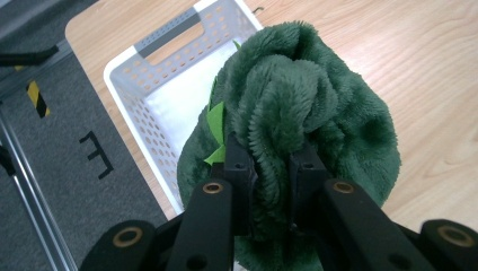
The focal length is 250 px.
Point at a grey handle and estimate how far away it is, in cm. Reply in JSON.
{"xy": [188, 19], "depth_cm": 27.0}
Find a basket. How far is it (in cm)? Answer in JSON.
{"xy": [160, 92], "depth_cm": 33.2}
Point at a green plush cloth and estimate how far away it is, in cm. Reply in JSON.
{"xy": [292, 94], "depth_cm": 7.9}
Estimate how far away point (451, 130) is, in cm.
28.4
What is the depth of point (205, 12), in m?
0.273
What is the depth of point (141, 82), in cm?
30.7
